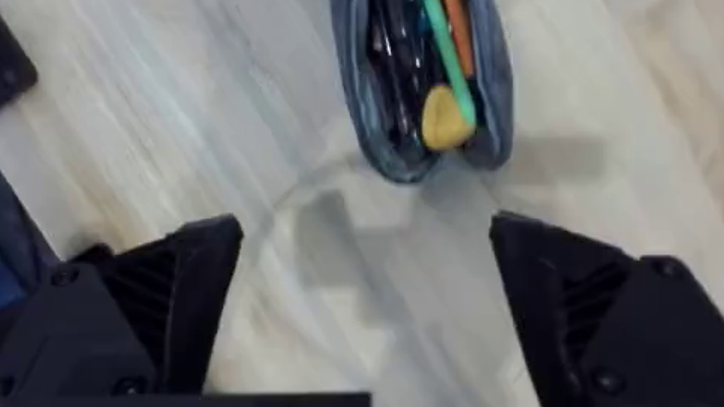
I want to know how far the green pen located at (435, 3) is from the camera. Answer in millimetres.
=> Approximately 348 millimetres.
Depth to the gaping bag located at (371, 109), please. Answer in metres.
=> Maybe 0.328 metres.
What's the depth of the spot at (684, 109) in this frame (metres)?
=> 0.384 metres, roughly.
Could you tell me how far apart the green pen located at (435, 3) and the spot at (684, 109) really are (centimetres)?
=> Estimated: 19.2 centimetres.
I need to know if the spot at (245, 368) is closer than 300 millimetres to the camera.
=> No.
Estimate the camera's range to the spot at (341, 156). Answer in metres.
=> Looks like 0.408 metres.
